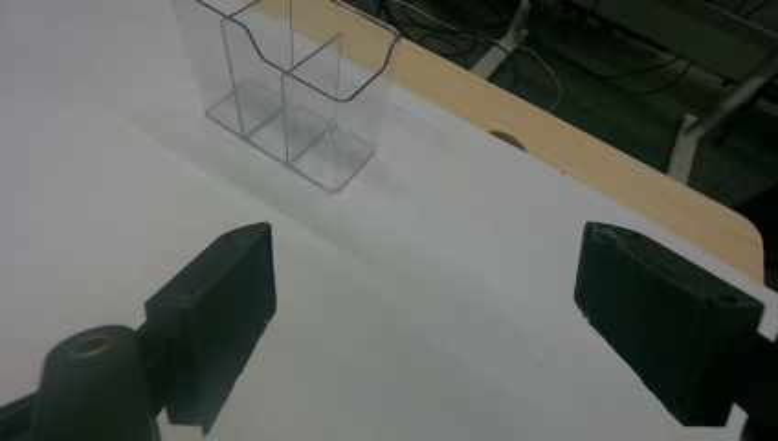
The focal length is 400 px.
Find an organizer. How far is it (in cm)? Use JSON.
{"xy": [294, 90], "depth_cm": 23.1}
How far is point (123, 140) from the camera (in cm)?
28.3
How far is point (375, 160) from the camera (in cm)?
31.2
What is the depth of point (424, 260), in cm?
27.2
